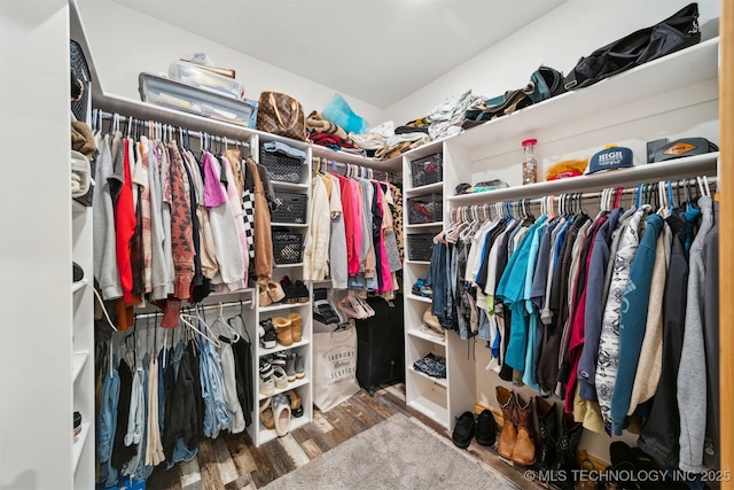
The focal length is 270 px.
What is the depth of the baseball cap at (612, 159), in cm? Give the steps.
Edges: (588, 162), (633, 154)
True size across the view ≈ 20.8 cm
Apparent size = sqrt((633 - 588)^2 + (162 - 154)^2) = 46 px
Depth = focal length * true size / apparent size = 270 * 20.8 / 46 = 122.1 cm
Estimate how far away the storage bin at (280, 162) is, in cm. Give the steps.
Edges: (259, 159), (306, 159)
True size across the view ≈ 32.5 cm
Apparent size = 306 - 259 = 47 px
Depth = focal length * true size / apparent size = 270 * 32.5 / 47 = 186.7 cm
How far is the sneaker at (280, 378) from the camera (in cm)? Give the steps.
Edges: (277, 365), (282, 389)
True size across the view ≈ 17.1 cm
Apparent size = sqrt((282 - 277)^2 + (389 - 365)^2) = 25 px
Depth = focal length * true size / apparent size = 270 * 17.1 / 25 = 184.7 cm
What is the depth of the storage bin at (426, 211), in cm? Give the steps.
Edges: (406, 208), (442, 208)
True size across the view ≈ 28.9 cm
Apparent size = 442 - 406 = 36 px
Depth = focal length * true size / apparent size = 270 * 28.9 / 36 = 216.8 cm
